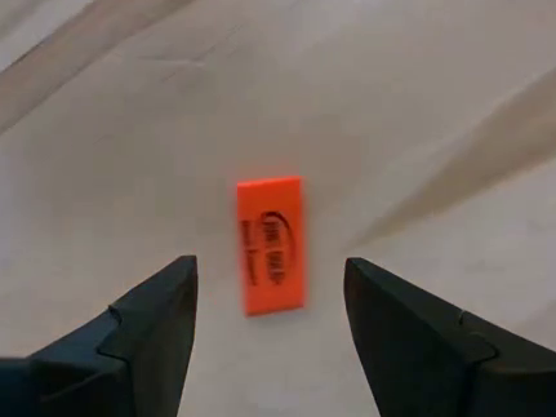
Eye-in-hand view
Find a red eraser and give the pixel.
(272, 243)
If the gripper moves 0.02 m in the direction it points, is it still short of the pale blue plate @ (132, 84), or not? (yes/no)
This image doesn't seem to have a pale blue plate in it.
